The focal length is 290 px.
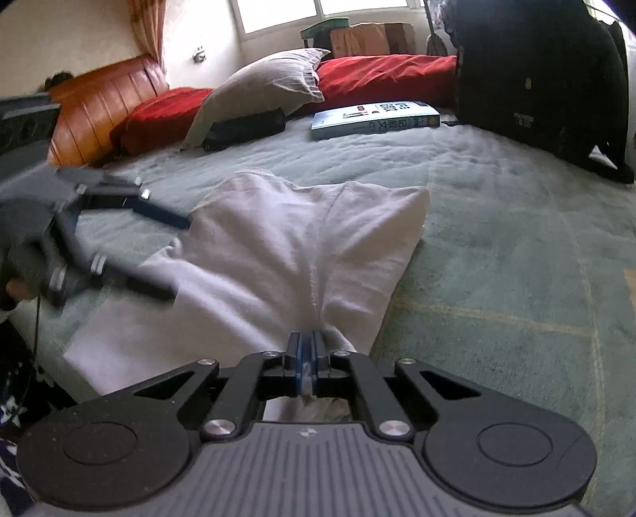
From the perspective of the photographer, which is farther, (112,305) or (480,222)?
(480,222)

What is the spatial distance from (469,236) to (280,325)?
16.7 centimetres

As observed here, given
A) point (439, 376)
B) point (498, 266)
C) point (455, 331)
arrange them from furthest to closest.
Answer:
1. point (498, 266)
2. point (455, 331)
3. point (439, 376)

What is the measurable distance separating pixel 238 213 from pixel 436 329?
0.163 meters

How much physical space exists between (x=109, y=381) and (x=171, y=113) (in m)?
1.127

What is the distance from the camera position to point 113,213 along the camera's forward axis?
46.7 cm

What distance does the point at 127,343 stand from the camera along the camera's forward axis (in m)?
0.174

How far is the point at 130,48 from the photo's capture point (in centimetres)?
117.5

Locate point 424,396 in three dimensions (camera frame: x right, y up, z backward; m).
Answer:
(0.029, -0.031, -0.066)

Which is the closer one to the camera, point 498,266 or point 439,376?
point 439,376

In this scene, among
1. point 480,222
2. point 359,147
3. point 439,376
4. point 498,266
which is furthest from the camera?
point 359,147

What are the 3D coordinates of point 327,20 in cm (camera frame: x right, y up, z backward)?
(10.7, 157.6, -135.0)

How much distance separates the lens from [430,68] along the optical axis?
60.1 cm

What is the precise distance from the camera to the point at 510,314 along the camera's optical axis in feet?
0.511

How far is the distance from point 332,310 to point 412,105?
58.4 centimetres

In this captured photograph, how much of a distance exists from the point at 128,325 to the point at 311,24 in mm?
2661

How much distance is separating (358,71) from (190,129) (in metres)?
0.547

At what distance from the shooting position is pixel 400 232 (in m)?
0.176

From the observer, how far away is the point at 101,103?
108.6cm

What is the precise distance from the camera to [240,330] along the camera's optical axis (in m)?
0.158

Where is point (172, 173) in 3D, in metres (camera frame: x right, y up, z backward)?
(-0.307, 0.224, -0.588)

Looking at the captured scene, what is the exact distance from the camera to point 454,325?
0.530 ft
